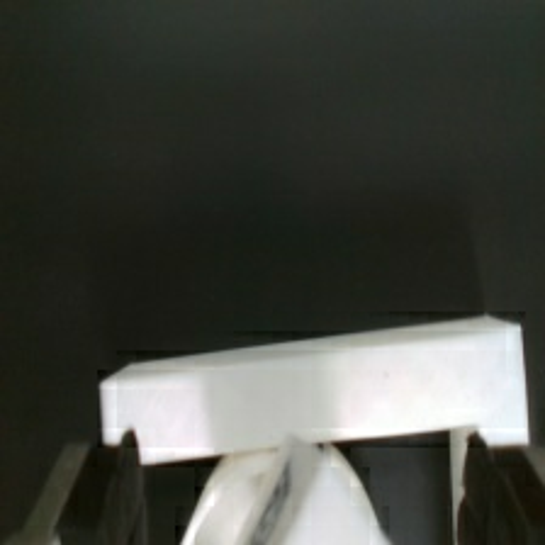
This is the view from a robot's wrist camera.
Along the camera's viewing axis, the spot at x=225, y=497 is 16.9 cm out.
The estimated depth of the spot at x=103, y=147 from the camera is 18.8 cm.
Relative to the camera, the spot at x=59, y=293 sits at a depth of 18.8 cm.
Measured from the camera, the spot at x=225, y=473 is 17.0 cm away.
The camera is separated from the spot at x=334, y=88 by 18.4 cm.
